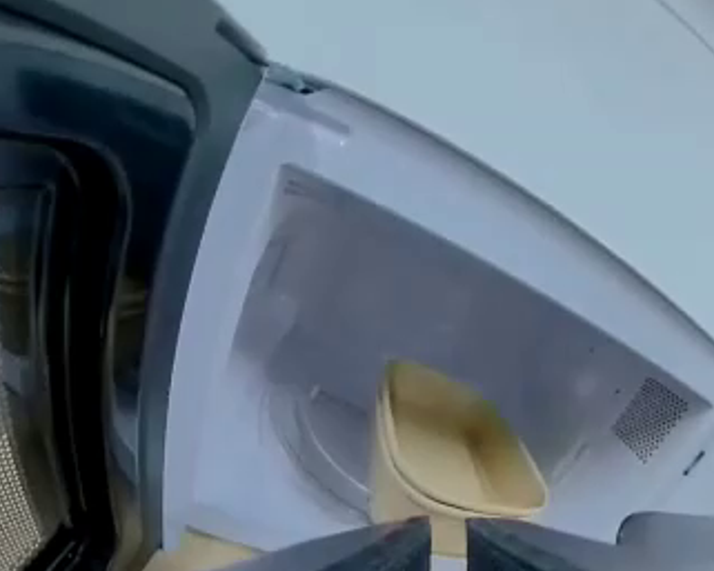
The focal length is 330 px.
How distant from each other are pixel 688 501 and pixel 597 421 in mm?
110

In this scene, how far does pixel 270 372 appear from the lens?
12.50 inches

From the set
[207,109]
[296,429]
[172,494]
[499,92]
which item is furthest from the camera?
[296,429]

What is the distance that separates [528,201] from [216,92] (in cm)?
11.6

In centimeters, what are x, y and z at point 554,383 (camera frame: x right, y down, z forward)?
(21.6, 10.5, 31.4)

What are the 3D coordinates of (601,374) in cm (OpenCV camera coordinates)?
(23.3, 8.1, 25.9)

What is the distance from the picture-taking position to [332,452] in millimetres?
250

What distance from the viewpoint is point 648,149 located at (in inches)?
4.60

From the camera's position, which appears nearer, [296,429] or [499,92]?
[499,92]

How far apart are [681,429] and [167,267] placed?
31.6 centimetres

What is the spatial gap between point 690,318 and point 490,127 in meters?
0.151

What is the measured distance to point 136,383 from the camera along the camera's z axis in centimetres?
12.3

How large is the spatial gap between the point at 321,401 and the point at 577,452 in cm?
25.4

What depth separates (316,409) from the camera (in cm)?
29.7

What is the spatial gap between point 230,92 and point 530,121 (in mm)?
108

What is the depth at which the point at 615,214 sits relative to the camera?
0.123 m

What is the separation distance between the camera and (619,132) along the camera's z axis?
0.117m

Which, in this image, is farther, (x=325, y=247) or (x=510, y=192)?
(x=325, y=247)

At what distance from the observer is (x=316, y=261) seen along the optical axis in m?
0.405

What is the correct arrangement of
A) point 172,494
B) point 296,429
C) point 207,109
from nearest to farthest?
point 207,109 < point 172,494 < point 296,429

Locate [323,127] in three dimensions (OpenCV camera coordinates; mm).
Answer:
(-14, -60, 129)

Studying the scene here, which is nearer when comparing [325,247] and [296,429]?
[296,429]

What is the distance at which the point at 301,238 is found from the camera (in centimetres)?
37.8
